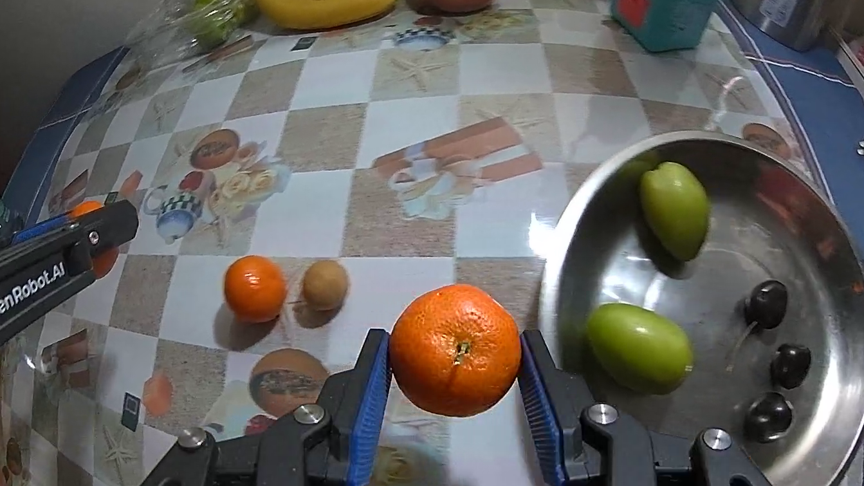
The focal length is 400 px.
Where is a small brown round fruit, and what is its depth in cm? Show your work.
Location: (325, 283)
Edge pixels: (325, 260), (325, 310)
Apparent size = 310 - 260 = 50 px
True size ~ 2.6 cm
Depth = focal length * true size / apparent size = 400 * 2.6 / 50 = 20.8 cm
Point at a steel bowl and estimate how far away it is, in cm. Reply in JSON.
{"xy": [772, 228], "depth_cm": 19.9}
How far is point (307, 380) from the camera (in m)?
0.19
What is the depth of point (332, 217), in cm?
23.6
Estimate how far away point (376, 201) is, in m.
0.24
